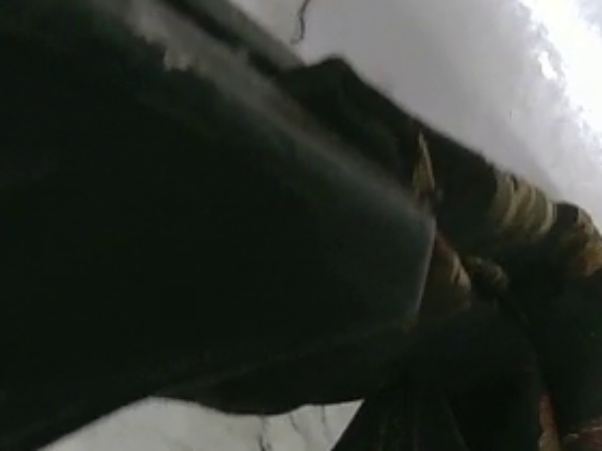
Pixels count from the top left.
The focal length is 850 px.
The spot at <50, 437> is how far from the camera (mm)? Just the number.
68

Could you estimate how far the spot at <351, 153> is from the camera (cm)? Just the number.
6.9

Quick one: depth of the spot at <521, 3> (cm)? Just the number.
14.6

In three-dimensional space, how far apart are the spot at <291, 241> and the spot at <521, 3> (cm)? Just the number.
9.7

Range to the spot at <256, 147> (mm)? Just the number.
60

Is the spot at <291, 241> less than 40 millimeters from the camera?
no

